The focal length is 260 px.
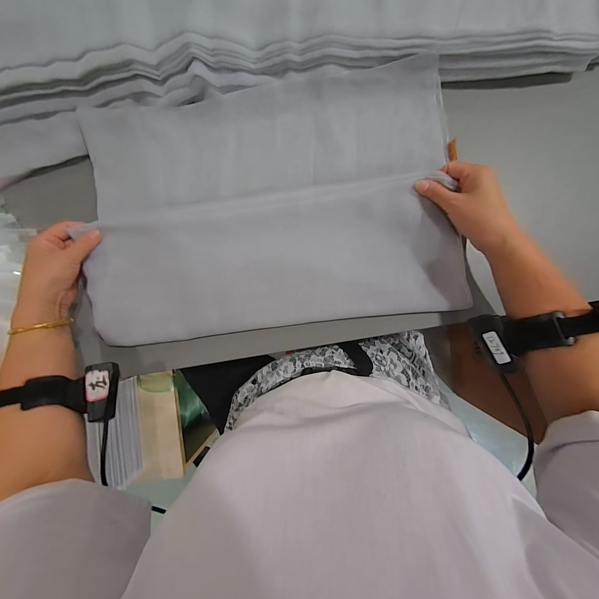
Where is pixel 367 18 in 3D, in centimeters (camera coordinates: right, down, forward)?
(9.1, -37.7, 34.9)

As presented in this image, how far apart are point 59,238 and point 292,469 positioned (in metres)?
0.42

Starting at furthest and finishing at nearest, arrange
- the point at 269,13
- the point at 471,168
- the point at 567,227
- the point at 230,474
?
the point at 567,227, the point at 269,13, the point at 471,168, the point at 230,474

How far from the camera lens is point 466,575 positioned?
130 mm

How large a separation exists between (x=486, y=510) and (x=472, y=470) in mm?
22

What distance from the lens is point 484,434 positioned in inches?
37.12

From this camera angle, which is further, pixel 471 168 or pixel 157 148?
pixel 157 148

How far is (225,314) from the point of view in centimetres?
39.2

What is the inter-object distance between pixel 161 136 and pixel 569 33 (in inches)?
22.40

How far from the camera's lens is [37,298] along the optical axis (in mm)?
328

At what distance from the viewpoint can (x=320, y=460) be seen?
0.675 ft

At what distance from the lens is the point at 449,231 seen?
14.30 inches

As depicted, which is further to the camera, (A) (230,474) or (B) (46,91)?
(B) (46,91)

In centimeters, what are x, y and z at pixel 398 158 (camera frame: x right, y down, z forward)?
(14.7, -21.0, 38.8)

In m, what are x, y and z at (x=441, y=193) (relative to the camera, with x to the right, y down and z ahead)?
(0.182, -0.135, 0.333)

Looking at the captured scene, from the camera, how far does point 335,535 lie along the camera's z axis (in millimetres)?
154

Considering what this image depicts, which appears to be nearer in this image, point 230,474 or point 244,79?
point 230,474

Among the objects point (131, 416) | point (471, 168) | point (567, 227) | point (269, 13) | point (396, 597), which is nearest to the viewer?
point (396, 597)

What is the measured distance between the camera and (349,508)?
16.7cm

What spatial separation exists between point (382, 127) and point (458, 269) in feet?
0.79

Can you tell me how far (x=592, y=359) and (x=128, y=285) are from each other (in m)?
0.56

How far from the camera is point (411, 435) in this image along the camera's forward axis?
0.20 meters

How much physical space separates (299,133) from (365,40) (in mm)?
142
